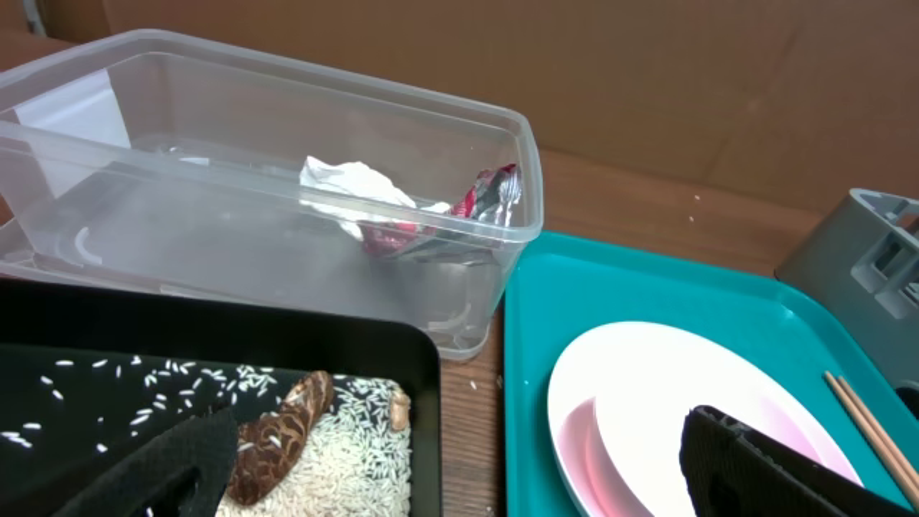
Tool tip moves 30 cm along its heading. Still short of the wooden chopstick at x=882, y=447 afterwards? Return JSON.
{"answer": false}
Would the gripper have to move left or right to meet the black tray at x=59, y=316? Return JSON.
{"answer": "left"}
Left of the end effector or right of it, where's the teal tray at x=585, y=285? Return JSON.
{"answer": "right"}
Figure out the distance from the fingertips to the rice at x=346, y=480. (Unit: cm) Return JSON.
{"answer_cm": 15.9}
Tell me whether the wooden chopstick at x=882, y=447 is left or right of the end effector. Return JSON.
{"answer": "right"}
